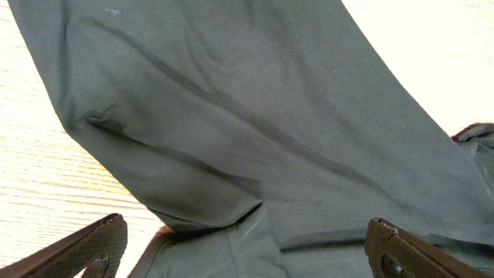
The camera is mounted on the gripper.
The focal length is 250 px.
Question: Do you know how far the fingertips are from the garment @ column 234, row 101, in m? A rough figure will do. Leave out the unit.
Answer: 0.17

